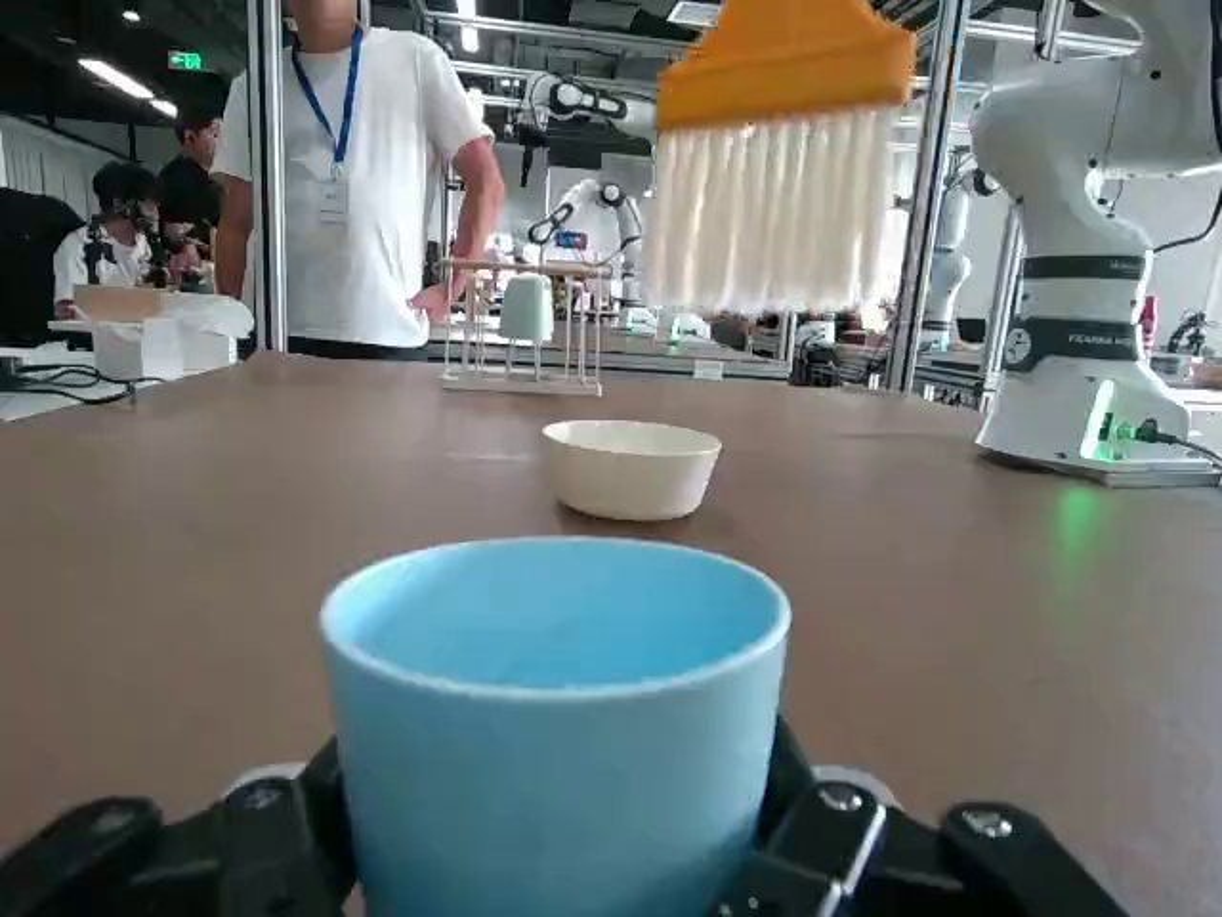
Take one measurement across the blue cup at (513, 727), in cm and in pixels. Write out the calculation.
True size: about 6.0 cm
Edges: (338, 727), (772, 727)
Size in the image = 772 - 338 = 434 px
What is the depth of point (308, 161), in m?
1.447
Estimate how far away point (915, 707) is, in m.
0.264
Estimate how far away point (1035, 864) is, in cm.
8.8
